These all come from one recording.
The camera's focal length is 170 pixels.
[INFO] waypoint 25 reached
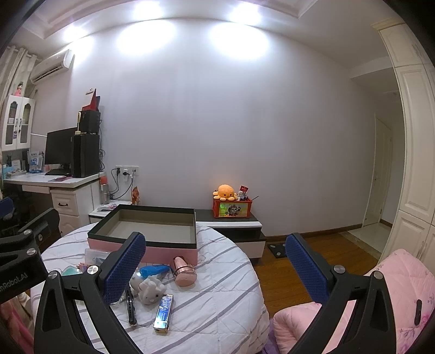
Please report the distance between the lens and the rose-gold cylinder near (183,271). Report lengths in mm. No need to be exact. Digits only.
285
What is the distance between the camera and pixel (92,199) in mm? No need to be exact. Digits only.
1177
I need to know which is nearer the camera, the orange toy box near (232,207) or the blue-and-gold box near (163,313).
blue-and-gold box
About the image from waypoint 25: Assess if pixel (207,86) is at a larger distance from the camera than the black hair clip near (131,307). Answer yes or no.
yes
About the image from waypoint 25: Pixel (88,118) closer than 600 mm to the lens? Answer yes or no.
no
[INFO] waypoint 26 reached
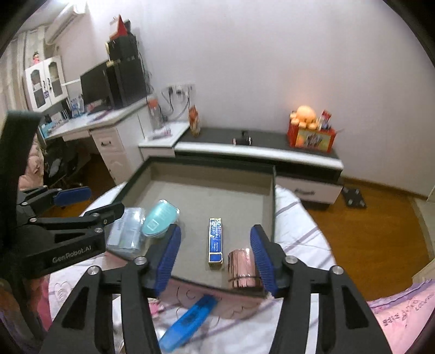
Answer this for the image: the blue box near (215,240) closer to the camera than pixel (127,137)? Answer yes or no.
yes
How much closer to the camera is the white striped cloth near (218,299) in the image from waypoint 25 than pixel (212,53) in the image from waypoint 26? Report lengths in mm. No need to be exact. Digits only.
655
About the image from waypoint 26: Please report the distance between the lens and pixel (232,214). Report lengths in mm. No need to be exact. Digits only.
302
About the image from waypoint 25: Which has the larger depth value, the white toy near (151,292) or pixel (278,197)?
pixel (278,197)
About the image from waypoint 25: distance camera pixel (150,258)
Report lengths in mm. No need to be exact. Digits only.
343
